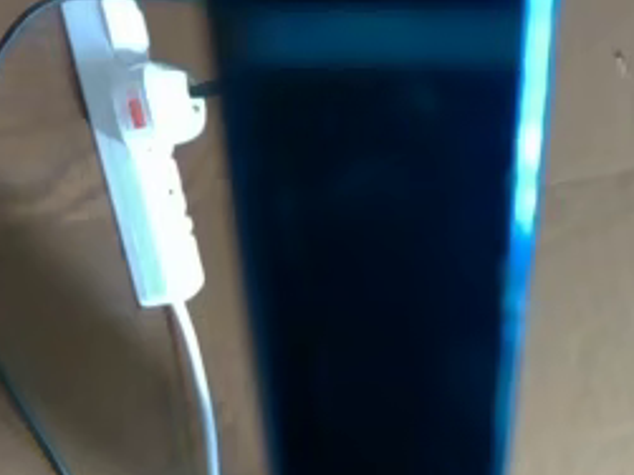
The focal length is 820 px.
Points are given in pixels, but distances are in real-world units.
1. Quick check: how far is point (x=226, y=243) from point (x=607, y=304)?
438 millimetres
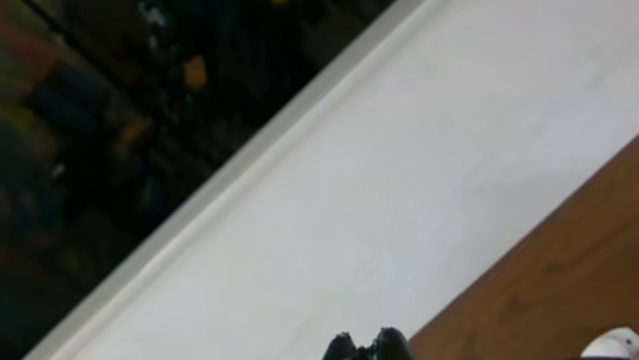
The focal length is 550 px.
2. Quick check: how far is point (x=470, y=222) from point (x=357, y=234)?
164 millimetres
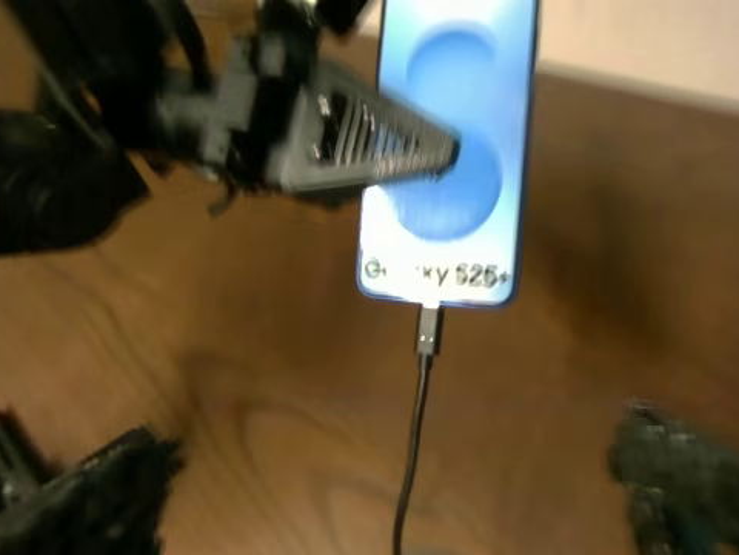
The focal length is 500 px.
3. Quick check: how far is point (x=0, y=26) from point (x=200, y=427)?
796 millimetres
